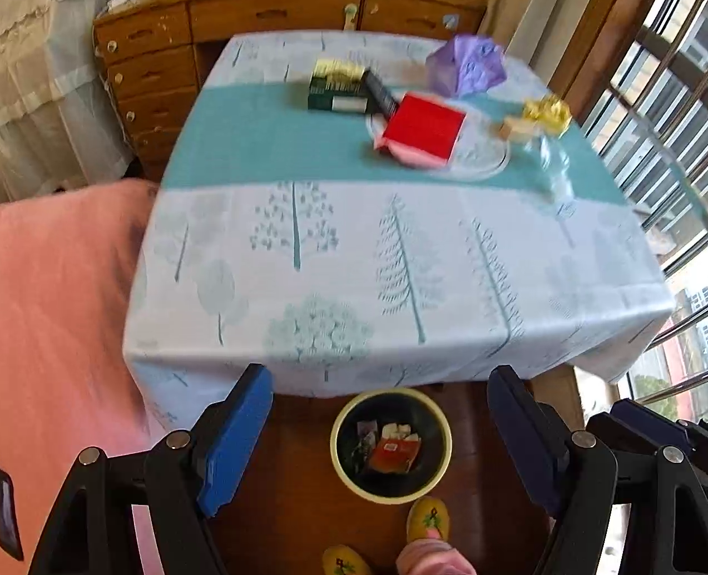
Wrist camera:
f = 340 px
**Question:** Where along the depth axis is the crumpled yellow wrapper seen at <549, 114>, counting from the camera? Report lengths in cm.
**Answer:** 42.8 centimetres or so.

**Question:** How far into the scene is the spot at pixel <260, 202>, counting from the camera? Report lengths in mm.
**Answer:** 336 millimetres, roughly.

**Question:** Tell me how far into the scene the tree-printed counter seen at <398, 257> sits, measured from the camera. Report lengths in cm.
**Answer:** Around 31.7 centimetres.

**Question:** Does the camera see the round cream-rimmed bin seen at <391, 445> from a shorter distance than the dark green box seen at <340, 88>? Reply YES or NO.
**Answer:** NO

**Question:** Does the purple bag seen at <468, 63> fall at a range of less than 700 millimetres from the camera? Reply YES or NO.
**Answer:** YES

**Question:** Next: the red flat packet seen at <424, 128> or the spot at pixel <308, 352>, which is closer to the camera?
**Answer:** Looks like the spot at pixel <308, 352>.

